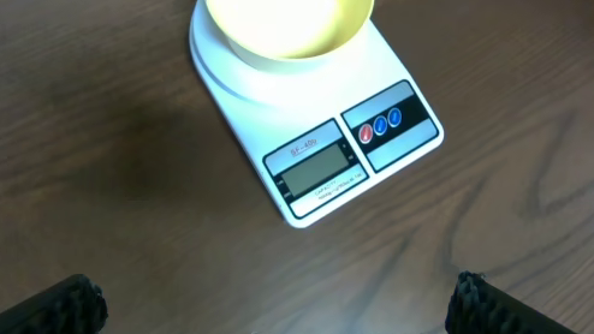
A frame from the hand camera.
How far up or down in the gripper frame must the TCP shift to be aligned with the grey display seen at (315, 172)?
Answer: 0.066 meters down.
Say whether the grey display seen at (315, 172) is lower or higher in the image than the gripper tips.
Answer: Higher.
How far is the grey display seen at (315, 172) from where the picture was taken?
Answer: 0.300 meters.
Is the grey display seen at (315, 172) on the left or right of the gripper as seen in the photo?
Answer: Right.
